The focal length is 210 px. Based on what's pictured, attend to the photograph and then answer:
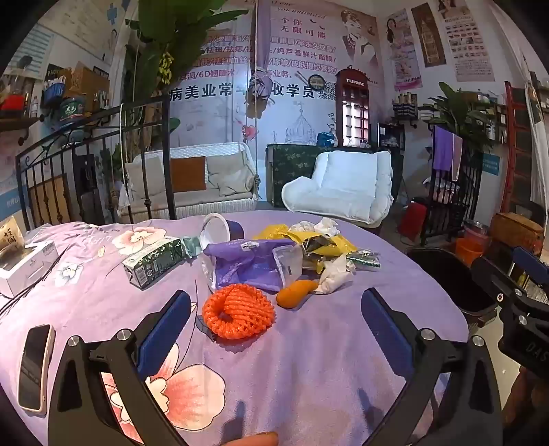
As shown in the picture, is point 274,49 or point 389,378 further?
point 274,49

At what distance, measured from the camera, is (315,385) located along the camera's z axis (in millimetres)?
158

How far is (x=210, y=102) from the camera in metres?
2.189

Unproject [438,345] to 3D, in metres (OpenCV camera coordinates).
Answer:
(0.060, 0.042, 0.051)

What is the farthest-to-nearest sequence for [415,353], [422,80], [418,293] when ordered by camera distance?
[422,80], [418,293], [415,353]

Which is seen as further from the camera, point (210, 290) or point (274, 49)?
point (274, 49)

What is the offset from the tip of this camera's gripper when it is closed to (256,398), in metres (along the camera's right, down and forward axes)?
(-0.017, 0.118, 0.016)

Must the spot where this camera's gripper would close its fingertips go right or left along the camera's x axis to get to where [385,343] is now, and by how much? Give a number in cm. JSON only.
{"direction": "right", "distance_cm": 4.9}

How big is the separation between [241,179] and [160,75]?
1468 millimetres

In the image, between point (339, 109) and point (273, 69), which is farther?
point (339, 109)

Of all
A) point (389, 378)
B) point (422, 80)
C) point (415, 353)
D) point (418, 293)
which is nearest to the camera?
point (415, 353)

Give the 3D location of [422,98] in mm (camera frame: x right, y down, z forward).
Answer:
(1980, -1776, 1889)

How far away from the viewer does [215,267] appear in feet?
1.054

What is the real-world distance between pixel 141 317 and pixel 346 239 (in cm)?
43.6

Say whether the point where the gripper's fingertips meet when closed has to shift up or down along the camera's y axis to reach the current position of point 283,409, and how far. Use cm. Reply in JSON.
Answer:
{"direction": "down", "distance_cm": 12.2}

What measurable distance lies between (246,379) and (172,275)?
0.243 metres

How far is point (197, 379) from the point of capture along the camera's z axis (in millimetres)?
161

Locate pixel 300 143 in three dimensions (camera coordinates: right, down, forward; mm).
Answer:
(331, -1164, 2641)

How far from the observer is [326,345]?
206 mm

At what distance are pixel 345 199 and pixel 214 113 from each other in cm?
194.4

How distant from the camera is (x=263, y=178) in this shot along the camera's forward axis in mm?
2677

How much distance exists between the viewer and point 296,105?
2434 mm

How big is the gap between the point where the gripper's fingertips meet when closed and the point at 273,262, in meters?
0.189

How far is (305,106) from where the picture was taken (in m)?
2.461

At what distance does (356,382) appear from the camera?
0.154m

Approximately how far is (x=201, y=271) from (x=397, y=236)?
5.931 feet

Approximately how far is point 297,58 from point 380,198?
2.364 meters
